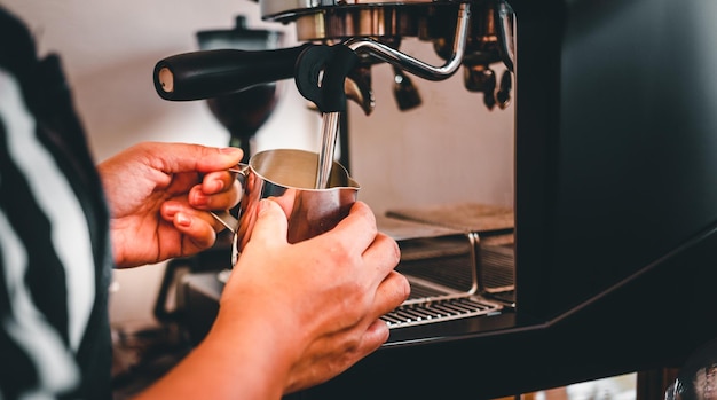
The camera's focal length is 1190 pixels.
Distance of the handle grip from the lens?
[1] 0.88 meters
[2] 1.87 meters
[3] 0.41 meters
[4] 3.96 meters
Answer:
1
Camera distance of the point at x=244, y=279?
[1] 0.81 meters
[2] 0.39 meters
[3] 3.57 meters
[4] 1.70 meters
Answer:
1
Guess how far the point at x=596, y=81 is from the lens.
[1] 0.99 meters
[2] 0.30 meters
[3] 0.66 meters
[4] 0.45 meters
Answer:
1
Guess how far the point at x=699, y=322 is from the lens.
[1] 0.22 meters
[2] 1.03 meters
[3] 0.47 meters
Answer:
2
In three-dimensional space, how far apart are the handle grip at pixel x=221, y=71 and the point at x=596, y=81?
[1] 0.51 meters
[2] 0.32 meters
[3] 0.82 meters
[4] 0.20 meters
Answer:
2
